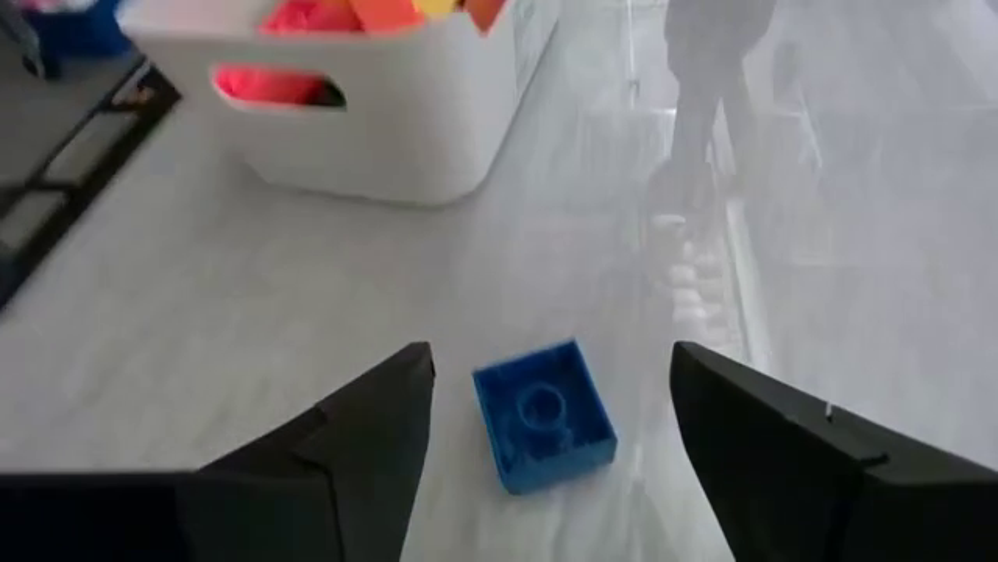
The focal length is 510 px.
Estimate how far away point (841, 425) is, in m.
0.068
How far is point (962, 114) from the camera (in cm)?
21.4
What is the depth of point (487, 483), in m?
0.153
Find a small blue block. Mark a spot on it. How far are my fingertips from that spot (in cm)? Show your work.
Where the fingertips would meet: pixel (548, 368), depth: about 10.9 cm
Small blue block: pixel (552, 437), depth: about 14.0 cm
Ahead = object depth - fingertip depth = 14.0 - 10.9 = 3.1 cm
Right of the fingertips: about 0.4 cm
Down from the fingertips: about 2.4 cm
Straight-line distance = sqrt(ahead^2 + right^2 + down^2) = sqrt(3.1^2 + 0.4^2 + 2.4^2) = 3.9 cm
